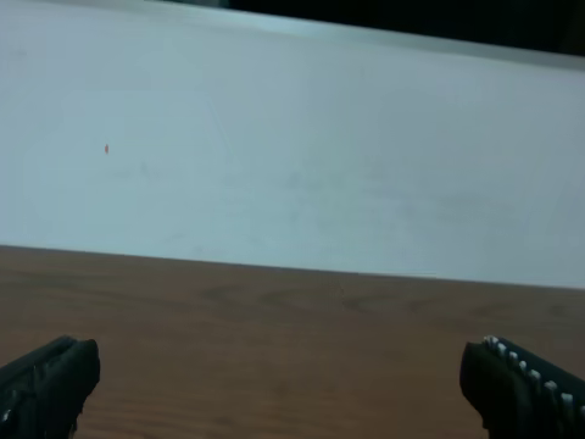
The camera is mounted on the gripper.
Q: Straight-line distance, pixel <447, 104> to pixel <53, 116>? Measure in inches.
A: Just about 22.5 in.
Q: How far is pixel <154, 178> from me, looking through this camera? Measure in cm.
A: Somewhere near 58.5 cm.
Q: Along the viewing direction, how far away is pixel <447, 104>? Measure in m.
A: Its depth is about 0.593 m.
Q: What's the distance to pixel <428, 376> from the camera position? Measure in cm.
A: 44.0 cm, roughly.
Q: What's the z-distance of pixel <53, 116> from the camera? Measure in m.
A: Maybe 0.547 m.
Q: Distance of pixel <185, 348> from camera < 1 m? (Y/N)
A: Y
